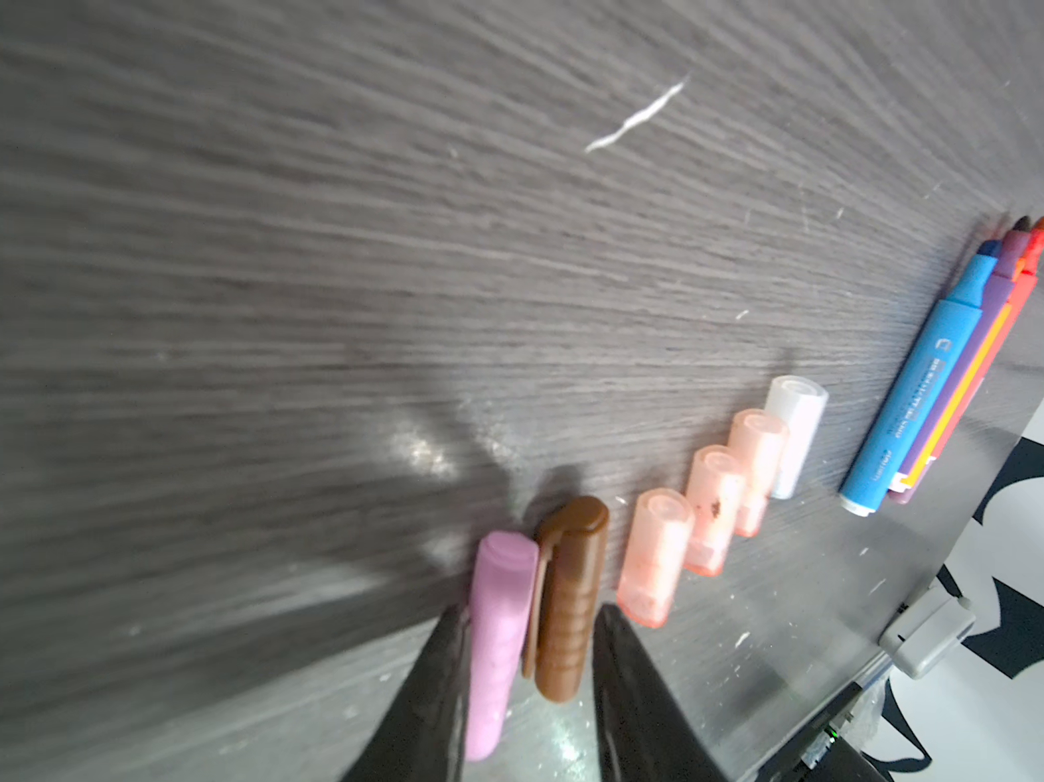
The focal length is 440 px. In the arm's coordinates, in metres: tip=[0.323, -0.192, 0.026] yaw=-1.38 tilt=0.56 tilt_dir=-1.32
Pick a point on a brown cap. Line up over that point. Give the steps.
Brown cap: pixel (573, 532)
Where the gripper would land: (515, 621)
Offset right in the image ≈ 0.017 m
Offset up in the image ≈ 0.014 m
Image right, in the arm's axes = (cos(yaw), sin(yaw)) = (cos(-1.38), sin(-1.38)) = (0.190, -0.982)
Image up, in the arm's axes = (-sin(yaw), cos(yaw)) = (0.982, 0.190)
Move = offset right · image right + offset up · image up = 0.017 · (0.190, -0.982) + 0.014 · (0.982, 0.190) = (0.017, -0.014) m
Goal = tip + move = (0.323, -0.192) + (0.017, -0.014) = (0.340, -0.206) m
Distance to move = √(0.017² + (-0.014)²) = 0.022 m
Lined up already (within 0.02 m)? 0.022 ≥ 0.02, so no
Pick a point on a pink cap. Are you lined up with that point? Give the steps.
Pink cap: pixel (506, 565)
Where the gripper would land: (515, 621)
Offset right in the image ≈ 0.000 m
Offset up in the image ≈ 0.014 m
Image right, in the arm's axes = (cos(yaw), sin(yaw)) = (cos(-1.38), sin(-1.38)) = (0.190, -0.982)
Image up, in the arm's axes = (-sin(yaw), cos(yaw)) = (0.982, 0.190)
Move = offset right · image right + offset up · image up = 0.000 · (0.190, -0.982) + 0.014 · (0.982, 0.190) = (0.014, 0.003) m
Goal = tip + move = (0.323, -0.192) + (0.014, 0.003) = (0.337, -0.189) m
Distance to move = √(0.014² + 0.003²) = 0.014 m
Lined up (within 0.02 m)? 0.014 < 0.02, so yes
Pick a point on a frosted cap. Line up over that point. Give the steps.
Frosted cap: pixel (798, 399)
Where the gripper would land: (515, 621)
Offset right in the image ≈ 0.098 m
Offset up in the image ≈ 0.025 m
Image right, in the arm's axes = (cos(yaw), sin(yaw)) = (cos(-1.38), sin(-1.38)) = (0.190, -0.982)
Image up, in the arm's axes = (-sin(yaw), cos(yaw)) = (0.982, 0.190)
Move = offset right · image right + offset up · image up = 0.098 · (0.190, -0.982) + 0.025 · (0.982, 0.190) = (0.043, -0.091) m
Goal = tip + move = (0.323, -0.192) + (0.043, -0.091) = (0.366, -0.283) m
Distance to move = √(0.043² + (-0.091)²) = 0.101 m
Lined up already (within 0.02 m)? 0.101 ≥ 0.02, so no
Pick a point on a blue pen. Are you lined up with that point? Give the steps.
Blue pen: pixel (958, 313)
Where the gripper would land: (515, 621)
Offset right in the image ≈ 0.215 m
Offset up in the image ≈ 0.031 m
Image right, in the arm's axes = (cos(yaw), sin(yaw)) = (cos(-1.38), sin(-1.38)) = (0.190, -0.982)
Image up, in the arm's axes = (-sin(yaw), cos(yaw)) = (0.982, 0.190)
Move = offset right · image right + offset up · image up = 0.215 · (0.190, -0.982) + 0.031 · (0.982, 0.190) = (0.071, -0.205) m
Goal = tip + move = (0.323, -0.192) + (0.071, -0.205) = (0.394, -0.397) m
Distance to move = √(0.071² + (-0.205)²) = 0.217 m
Lined up (within 0.02 m)? 0.217 ≥ 0.02, so no
